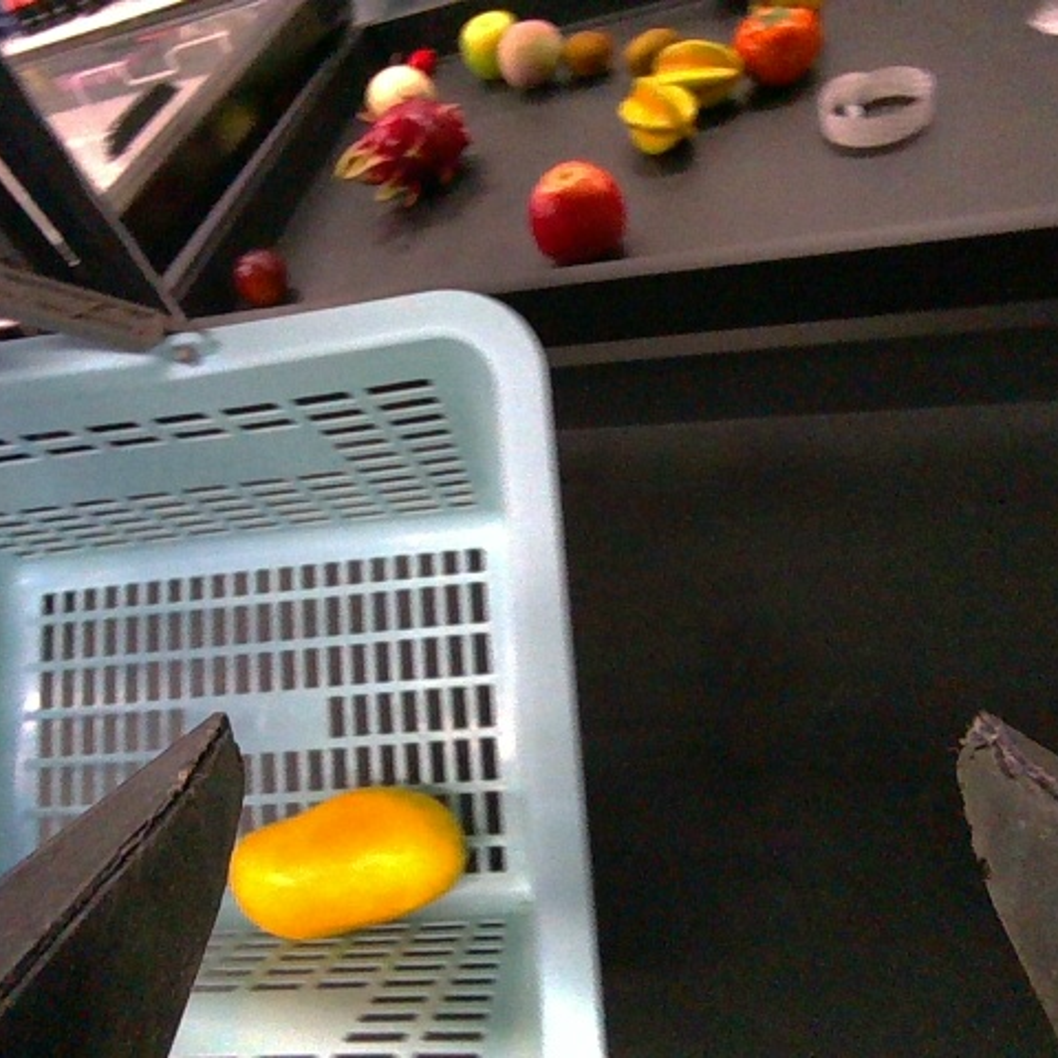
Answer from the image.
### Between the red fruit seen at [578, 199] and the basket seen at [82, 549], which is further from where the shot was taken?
The red fruit.

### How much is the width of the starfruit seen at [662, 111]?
Approximately 0.069 m.

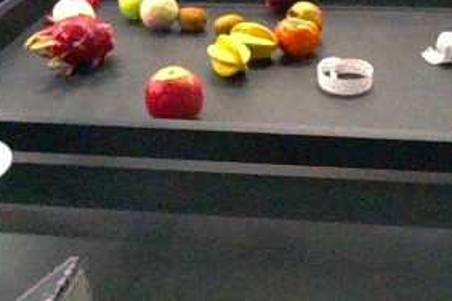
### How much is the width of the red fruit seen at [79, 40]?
Approximately 0.091 m.

